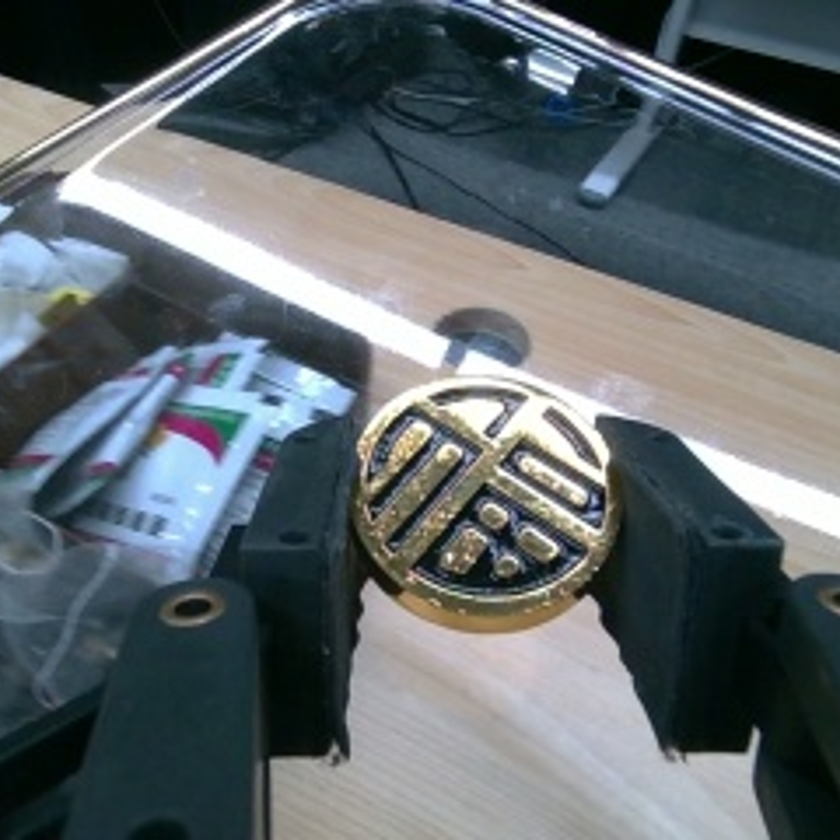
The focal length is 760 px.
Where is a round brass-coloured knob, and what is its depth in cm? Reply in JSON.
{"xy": [484, 495], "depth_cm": 9.0}
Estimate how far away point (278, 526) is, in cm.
7.5
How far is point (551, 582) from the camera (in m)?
0.08
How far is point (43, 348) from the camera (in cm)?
29.6
